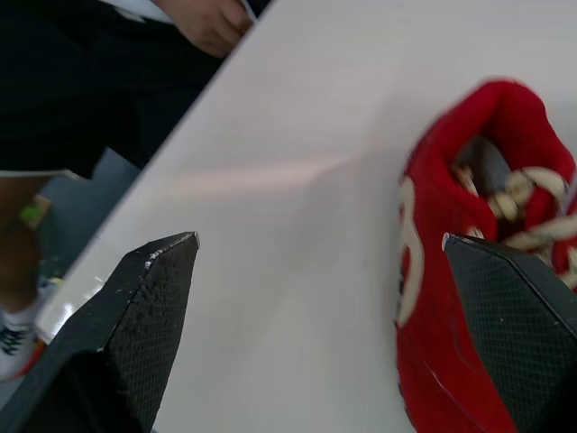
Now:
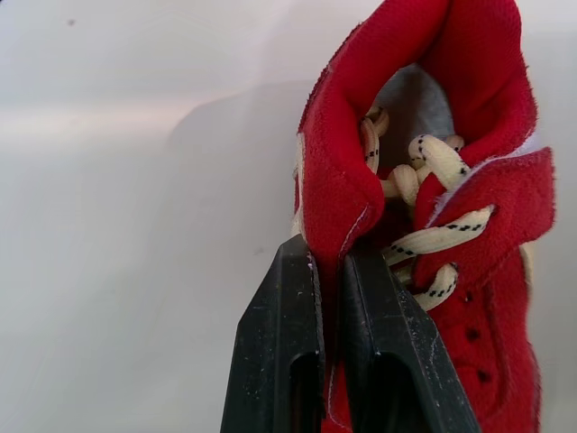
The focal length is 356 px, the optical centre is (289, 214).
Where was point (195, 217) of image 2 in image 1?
[315, 233]
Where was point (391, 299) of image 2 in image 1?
on the gripper
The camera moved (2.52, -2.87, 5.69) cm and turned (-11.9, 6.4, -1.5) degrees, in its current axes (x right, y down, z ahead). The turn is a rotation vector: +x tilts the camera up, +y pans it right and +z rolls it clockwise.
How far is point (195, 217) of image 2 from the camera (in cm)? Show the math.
Match in image 1: (315, 233)
Lens distortion: small
Without the rotation = (315, 233) rotated by (11.9, -6.4, 1.5) degrees = (276, 159)
Disparity in x = 276 - 195 = 81 px
Pixels from centre = 276 - 289 = -13 px
Depth = (focal length · move right - pixels from centre · move ahead) / disparity = (356 · 2.52 - (-13) · 5.69) / 81 = (897.12 - (-73.97)) / 81 = 971.09 / 81 = 12.0 cm
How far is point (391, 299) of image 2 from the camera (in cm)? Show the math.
Match in image 1: it moves with the camera, so can't triangulate
Estimated depth ≈ 6.7 cm
